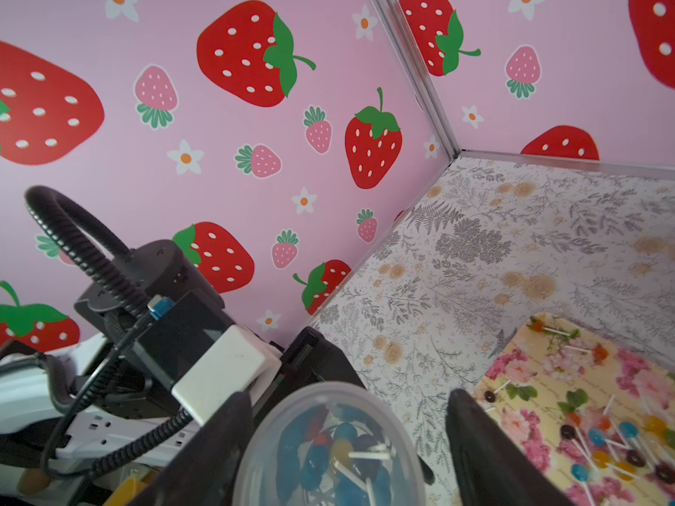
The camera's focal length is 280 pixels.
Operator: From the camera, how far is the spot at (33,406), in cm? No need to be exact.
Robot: 29 cm
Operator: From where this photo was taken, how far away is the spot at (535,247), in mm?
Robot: 477 mm
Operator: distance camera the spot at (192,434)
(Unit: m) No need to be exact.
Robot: 0.38 m
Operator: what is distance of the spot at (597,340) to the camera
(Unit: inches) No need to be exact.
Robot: 14 in
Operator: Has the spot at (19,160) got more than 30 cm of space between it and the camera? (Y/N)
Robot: Y
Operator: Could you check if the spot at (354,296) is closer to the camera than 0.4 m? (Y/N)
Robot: N
